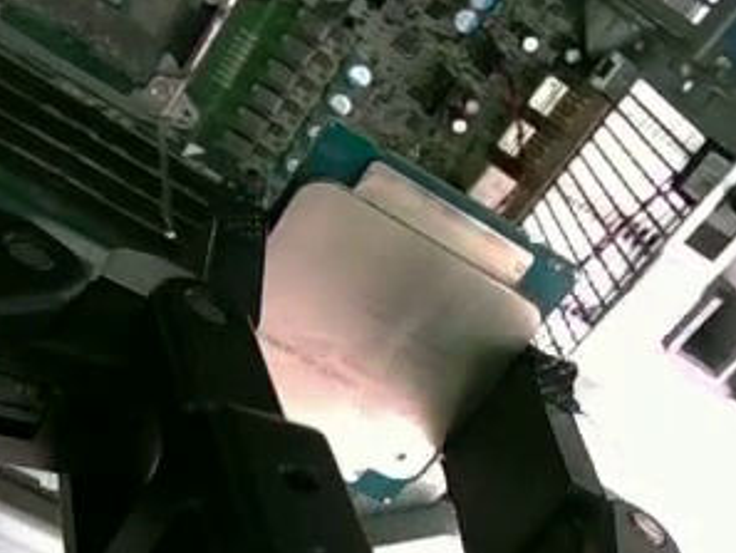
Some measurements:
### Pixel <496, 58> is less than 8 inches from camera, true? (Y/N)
N

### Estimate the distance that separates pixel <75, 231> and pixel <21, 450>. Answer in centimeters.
About 29.8 centimeters

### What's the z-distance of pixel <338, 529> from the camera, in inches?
About 3.2 inches

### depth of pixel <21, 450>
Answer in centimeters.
About 10.1 centimeters

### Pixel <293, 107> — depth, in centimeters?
About 37.0 centimeters

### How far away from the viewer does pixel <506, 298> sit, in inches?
About 5.7 inches

